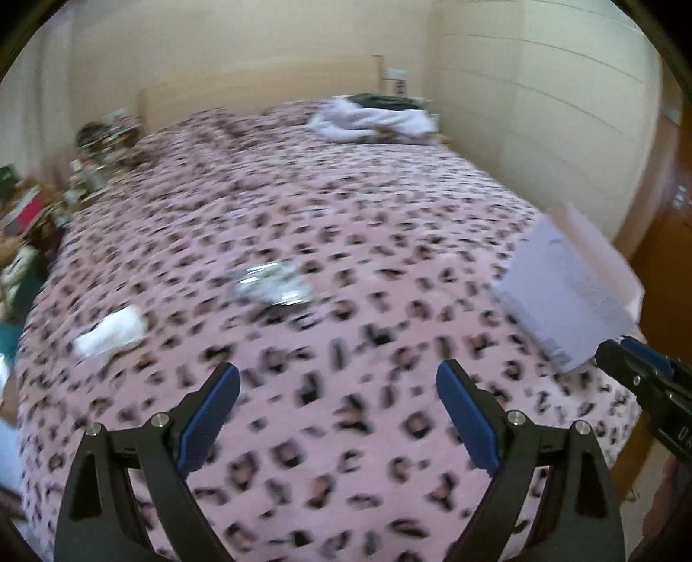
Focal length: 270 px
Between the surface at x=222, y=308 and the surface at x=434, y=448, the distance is 0.341 metres.
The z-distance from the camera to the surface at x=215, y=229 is 0.497 metres.
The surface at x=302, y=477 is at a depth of 0.229 metres.
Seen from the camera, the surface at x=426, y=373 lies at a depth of 0.306 metres.
